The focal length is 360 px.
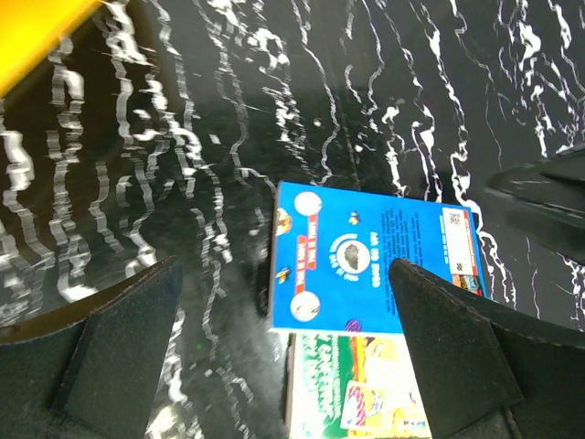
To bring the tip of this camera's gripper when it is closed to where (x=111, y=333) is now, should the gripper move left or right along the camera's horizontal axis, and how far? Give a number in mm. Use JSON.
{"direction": "left", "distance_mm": 46}

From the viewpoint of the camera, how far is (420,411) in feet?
1.063

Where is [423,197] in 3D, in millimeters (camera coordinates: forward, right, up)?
(372, 136, 27)

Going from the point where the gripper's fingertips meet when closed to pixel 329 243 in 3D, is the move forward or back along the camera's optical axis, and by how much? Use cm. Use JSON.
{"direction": "forward", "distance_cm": 16.3}

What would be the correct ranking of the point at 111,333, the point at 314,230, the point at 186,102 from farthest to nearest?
the point at 186,102 > the point at 314,230 > the point at 111,333

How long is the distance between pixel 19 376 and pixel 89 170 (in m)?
0.294

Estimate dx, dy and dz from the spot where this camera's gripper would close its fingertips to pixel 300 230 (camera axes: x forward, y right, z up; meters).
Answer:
(0.162, 0.007, 0.013)

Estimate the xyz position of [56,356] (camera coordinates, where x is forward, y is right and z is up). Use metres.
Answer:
(0.071, -0.048, -0.027)

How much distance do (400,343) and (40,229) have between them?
33.4 centimetres

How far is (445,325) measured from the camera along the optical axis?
10.2 cm

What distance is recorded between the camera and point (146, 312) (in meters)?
0.114

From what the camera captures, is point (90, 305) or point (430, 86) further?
point (430, 86)

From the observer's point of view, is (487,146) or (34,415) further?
(487,146)

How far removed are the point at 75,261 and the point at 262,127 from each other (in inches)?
8.11

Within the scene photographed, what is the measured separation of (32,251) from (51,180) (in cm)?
6.2

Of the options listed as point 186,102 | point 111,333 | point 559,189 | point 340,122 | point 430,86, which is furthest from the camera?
point 430,86

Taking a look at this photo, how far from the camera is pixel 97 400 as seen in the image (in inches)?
3.38

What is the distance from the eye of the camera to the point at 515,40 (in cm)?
41.2

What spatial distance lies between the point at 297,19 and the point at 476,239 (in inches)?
11.34

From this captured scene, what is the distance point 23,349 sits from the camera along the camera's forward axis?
62 millimetres

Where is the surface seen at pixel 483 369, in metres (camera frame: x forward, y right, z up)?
(0.081, 0.044, -0.034)

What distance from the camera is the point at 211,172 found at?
0.333m

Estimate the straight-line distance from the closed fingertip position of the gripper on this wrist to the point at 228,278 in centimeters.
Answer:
19.0

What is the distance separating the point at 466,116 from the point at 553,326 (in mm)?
362

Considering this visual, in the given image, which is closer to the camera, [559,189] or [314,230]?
[559,189]

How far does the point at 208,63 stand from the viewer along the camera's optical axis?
13.44 inches

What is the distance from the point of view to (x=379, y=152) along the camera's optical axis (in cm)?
36.7
